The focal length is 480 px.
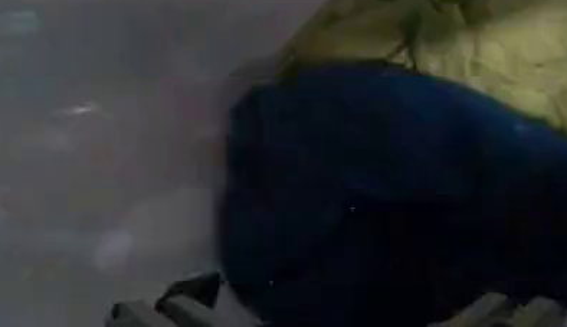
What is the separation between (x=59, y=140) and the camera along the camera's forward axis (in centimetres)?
21.4

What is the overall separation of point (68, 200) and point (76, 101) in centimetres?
4.6

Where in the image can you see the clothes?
(442, 140)

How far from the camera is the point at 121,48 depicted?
8.32 inches

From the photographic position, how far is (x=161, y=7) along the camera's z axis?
21.1 centimetres

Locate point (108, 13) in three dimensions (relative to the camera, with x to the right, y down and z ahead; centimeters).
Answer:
(-7.7, -6.6, 20.6)

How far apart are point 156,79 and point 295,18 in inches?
2.83

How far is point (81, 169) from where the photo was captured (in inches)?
8.64

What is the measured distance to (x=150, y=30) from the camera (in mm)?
213

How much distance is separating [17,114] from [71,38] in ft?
0.132

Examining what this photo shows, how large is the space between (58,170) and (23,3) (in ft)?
0.239

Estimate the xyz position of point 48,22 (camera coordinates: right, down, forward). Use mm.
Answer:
(-100, -60, 201)

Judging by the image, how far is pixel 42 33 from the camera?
0.202 metres

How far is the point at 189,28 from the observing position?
0.709 feet

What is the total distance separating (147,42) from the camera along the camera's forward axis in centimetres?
21.3
